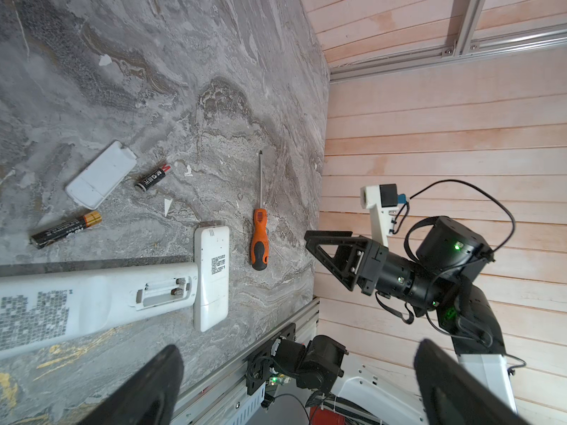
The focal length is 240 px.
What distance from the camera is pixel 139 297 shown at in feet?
0.771

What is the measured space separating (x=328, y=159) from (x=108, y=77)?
690mm

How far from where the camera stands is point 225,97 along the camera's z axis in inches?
13.98

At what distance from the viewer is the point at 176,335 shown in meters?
0.296

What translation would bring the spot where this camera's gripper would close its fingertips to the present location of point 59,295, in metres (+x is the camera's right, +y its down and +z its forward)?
(-0.168, 0.004, 0.090)

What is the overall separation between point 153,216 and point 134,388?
220 mm

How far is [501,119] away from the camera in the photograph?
0.622 m

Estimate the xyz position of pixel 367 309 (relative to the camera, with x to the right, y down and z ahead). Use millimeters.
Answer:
(273, 294, 745)

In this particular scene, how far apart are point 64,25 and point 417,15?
734 millimetres

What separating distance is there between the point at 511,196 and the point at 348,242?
612 mm

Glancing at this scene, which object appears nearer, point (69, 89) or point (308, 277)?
point (69, 89)

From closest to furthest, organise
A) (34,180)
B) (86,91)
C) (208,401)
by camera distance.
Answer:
1. (34,180)
2. (86,91)
3. (208,401)

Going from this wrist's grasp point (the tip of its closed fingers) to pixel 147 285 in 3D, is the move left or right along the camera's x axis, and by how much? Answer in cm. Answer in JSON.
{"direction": "left", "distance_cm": 13.8}

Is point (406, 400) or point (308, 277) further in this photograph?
point (308, 277)

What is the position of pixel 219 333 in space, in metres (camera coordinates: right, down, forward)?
(-0.096, 0.173, 0.366)

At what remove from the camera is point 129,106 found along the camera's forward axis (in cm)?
23.9

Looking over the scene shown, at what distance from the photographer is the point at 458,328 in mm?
289

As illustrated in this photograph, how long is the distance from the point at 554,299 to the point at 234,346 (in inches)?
30.62

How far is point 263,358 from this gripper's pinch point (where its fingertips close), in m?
0.433

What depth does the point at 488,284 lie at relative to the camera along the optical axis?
61.3cm

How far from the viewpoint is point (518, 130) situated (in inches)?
23.79

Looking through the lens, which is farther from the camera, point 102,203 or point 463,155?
point 463,155

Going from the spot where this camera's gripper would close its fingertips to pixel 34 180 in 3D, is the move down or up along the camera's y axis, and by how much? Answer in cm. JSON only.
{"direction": "up", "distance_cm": 7.5}

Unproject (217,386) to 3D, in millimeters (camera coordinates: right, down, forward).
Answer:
(-100, 252, 368)

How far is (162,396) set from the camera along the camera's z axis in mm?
81

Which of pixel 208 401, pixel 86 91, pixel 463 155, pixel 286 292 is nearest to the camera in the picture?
pixel 86 91

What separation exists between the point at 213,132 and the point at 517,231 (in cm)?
77.7
